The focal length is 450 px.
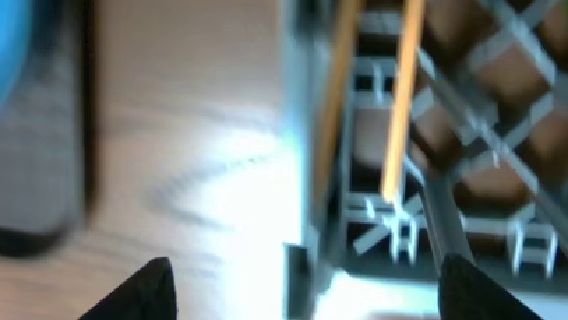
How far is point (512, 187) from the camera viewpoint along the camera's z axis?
227mm

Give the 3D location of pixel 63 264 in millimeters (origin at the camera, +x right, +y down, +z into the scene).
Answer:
(-141, 67, 304)

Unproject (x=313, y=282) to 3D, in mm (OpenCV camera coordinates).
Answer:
(11, 46, 175)

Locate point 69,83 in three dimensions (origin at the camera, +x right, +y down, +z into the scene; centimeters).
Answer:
(-12.0, -4.3, 25.8)

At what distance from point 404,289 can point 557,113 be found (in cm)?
11.4

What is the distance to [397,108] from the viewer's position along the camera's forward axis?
0.203 metres

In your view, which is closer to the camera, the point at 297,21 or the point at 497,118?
the point at 297,21

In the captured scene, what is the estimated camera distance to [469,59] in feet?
0.666

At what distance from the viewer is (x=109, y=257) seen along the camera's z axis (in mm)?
294

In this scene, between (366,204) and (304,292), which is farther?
(366,204)

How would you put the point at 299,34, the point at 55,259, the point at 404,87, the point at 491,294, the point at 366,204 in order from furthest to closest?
the point at 55,259
the point at 366,204
the point at 404,87
the point at 299,34
the point at 491,294

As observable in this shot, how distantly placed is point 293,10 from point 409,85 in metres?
0.091

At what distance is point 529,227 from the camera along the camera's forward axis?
0.214 meters

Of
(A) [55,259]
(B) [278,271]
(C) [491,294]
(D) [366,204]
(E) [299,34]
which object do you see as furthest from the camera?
(A) [55,259]

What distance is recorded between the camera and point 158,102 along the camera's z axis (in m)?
0.252

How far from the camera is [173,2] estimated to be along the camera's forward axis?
9.14 inches

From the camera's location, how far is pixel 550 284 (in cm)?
21.7

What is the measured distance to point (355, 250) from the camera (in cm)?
23.8

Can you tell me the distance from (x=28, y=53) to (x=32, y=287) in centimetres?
15.7

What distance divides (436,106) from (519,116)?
0.039 metres

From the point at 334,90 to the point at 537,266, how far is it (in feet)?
0.497

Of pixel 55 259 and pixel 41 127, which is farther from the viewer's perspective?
pixel 55 259
